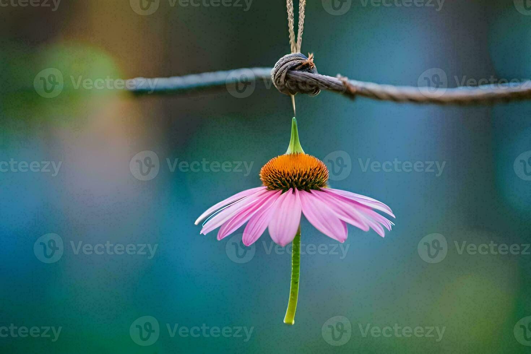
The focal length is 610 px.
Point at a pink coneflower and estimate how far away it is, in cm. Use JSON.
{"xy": [288, 205], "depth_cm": 27.2}
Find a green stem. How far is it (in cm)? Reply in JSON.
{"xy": [293, 279], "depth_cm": 27.1}
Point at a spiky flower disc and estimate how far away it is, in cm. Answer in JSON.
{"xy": [294, 172], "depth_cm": 29.2}
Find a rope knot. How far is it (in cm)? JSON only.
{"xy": [294, 66], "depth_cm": 28.8}
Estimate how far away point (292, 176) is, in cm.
29.5
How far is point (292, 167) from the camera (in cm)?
29.1
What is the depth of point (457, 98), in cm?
24.6
